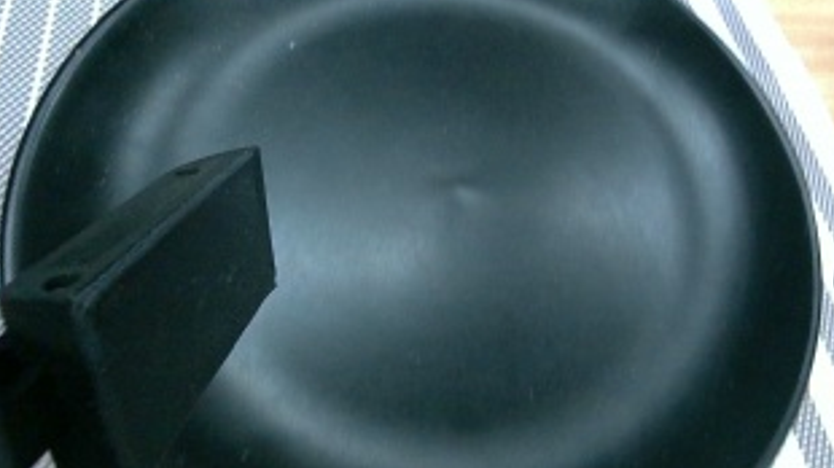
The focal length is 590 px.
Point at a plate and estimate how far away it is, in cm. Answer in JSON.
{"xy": [469, 181], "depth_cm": 18.1}
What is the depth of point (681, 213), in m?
0.18
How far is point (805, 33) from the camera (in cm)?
25.8
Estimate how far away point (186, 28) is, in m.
0.18
